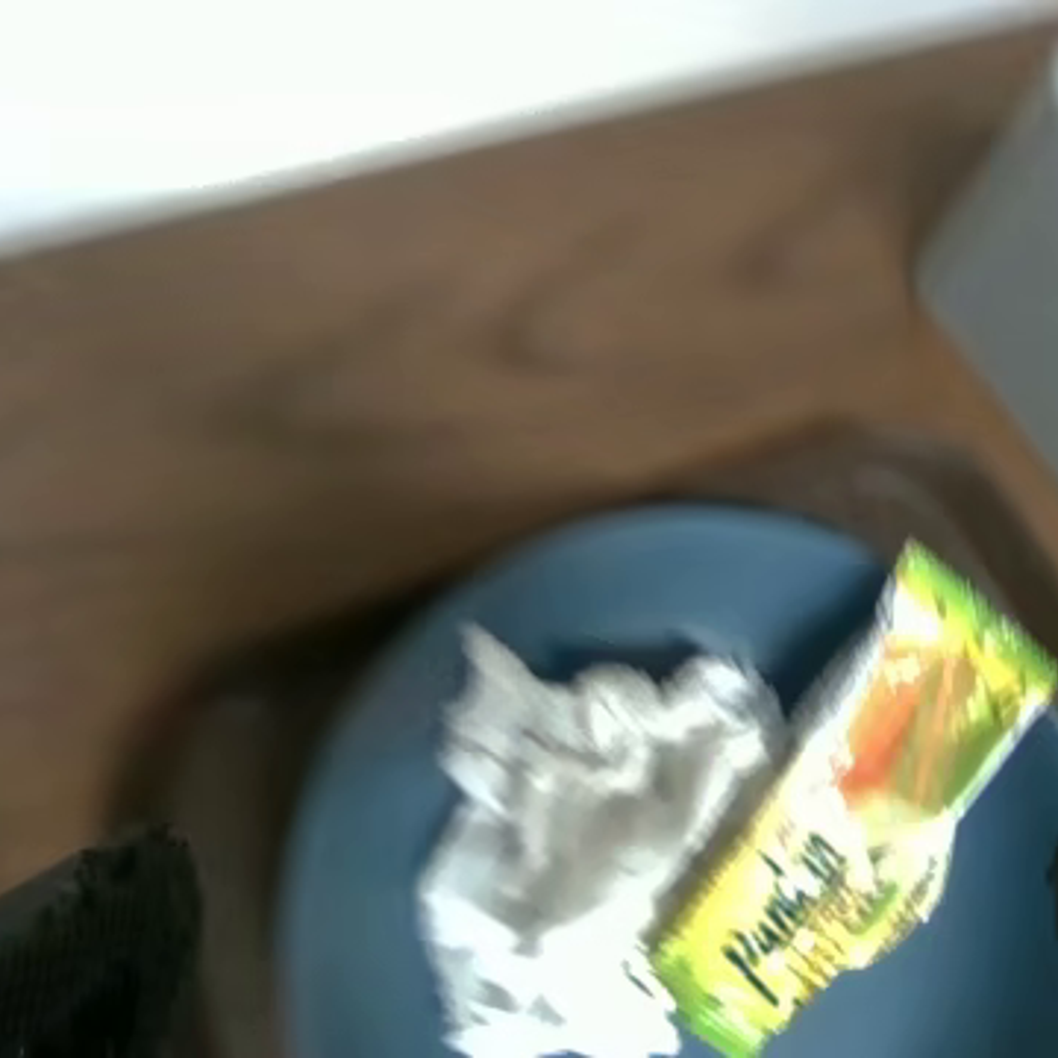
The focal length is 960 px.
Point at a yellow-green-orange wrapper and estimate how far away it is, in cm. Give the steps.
Location: (821, 886)
Opposite edges: (780, 773), (944, 876)
Span in pixels = sqrt((944 - 780)^2 + (876 - 773)^2) = 194 px
Physical span ≈ 5.0 cm
Distance from the camera = focal length * physical span / span in pixels = 960 * 5.0 / 194 = 24.7 cm
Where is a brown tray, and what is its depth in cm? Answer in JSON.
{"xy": [886, 486], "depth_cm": 34.6}
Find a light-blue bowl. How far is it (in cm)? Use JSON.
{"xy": [650, 586], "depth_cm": 27.4}
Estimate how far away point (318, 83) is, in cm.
34.7
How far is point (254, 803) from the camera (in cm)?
27.1
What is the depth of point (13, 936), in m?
0.07
